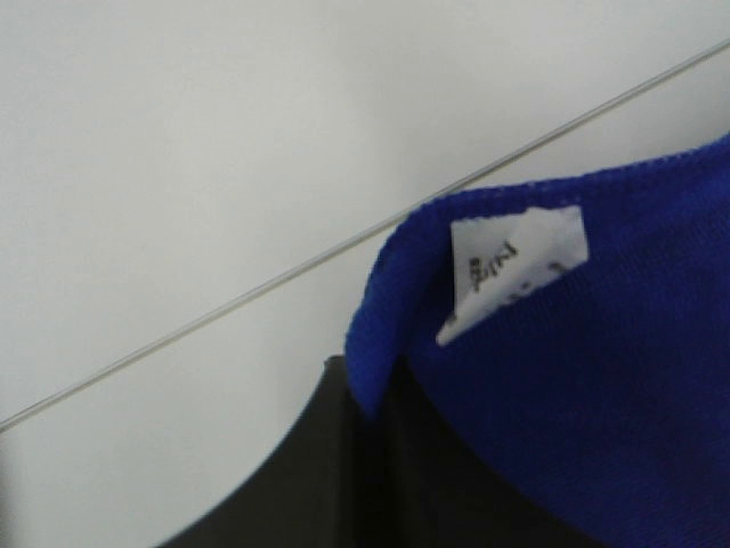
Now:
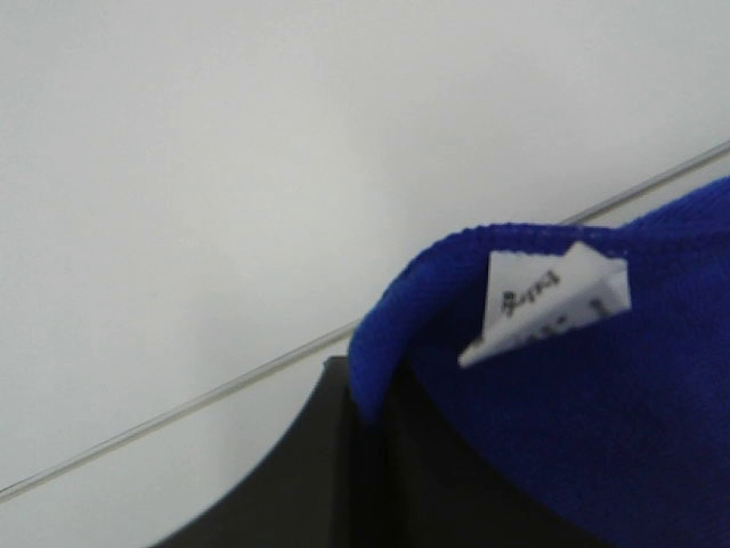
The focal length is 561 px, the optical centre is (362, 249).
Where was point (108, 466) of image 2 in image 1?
[118, 382]
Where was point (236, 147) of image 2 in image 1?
[198, 119]
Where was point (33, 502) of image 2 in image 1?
[59, 414]
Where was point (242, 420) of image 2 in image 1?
[221, 341]
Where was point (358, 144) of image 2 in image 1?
[301, 115]
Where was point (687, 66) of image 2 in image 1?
[557, 48]
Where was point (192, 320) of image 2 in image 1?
[173, 266]
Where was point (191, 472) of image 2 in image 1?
[184, 381]
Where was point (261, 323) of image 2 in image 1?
[231, 266]
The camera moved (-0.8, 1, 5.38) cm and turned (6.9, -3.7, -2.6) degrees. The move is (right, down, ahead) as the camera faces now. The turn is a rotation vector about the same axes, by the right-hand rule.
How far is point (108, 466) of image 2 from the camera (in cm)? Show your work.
Match in image 1: (118, 382)
Lens distortion: small
Without the rotation = (118, 382) rotated by (-6.9, 3.7, 2.6) degrees = (145, 441)
Parallax in x = 145 - 108 = 37 px
Pixels from centre = 145 - 362 = -217 px
Depth = (focal length · move right - pixels from centre · move ahead) / parallax = (561 · (-0.8) - (-217) · 5.38) / 37 = (-448.8 - (-1167.46)) / 37 = 718.66 / 37 = 19.4 cm
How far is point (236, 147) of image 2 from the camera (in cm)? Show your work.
Match in image 1: (198, 119)
Lens distortion: small
Without the rotation = (198, 119) rotated by (-6.9, 3.7, 2.6) degrees = (244, 184)
Parallax in y = 184 - 147 = 37 px
Pixels from centre = 184 - 249 = -65 px
Depth = (focal length · move down - pixels from centre · move ahead) / parallax = (561 · 1 - (-65) · 5.38) / 37 = (561 - (-349.7)) / 37 = 910.7 / 37 = 24.6 cm
